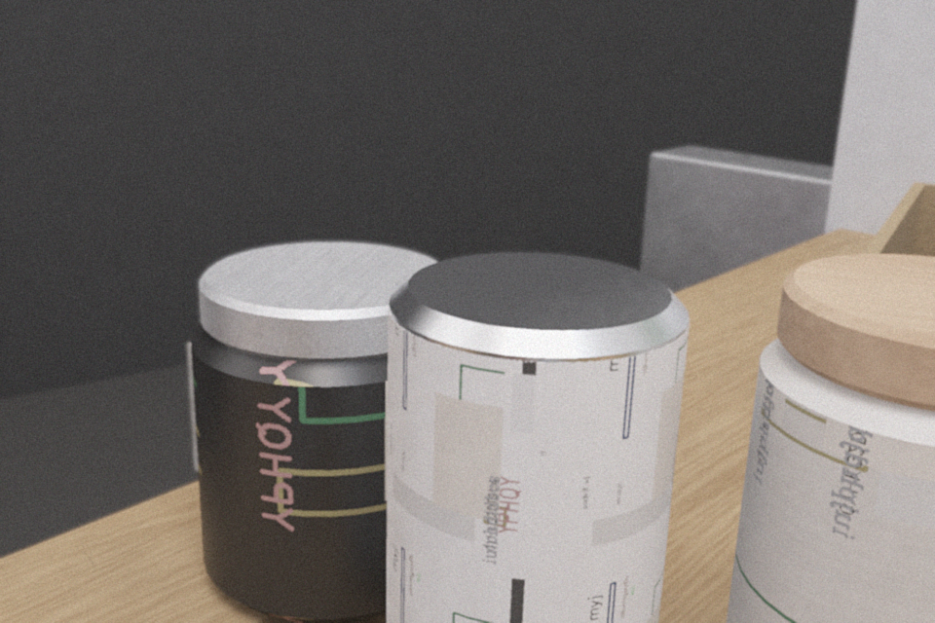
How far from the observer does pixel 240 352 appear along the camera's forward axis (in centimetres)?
28.9

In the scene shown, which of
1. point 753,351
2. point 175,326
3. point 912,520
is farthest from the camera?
point 175,326

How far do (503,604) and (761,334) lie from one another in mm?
392

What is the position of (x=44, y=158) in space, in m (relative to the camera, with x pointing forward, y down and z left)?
(2.212, -0.327, 0.903)

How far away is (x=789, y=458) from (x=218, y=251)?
7.833 feet

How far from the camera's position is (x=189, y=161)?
7.863 ft

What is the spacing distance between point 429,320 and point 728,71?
333.6 cm

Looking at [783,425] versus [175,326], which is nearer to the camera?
[783,425]

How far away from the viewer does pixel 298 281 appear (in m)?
0.303

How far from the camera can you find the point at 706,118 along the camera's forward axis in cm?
334.5

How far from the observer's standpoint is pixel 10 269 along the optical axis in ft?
7.332

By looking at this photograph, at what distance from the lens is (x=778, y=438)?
8.60 inches

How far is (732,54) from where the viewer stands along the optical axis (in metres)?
3.332

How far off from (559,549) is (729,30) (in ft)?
10.899

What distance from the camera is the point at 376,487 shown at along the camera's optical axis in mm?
294

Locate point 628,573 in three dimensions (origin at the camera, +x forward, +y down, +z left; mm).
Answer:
(222, 56, -34)

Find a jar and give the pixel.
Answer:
[297, 426]

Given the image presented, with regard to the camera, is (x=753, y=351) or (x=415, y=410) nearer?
(x=415, y=410)
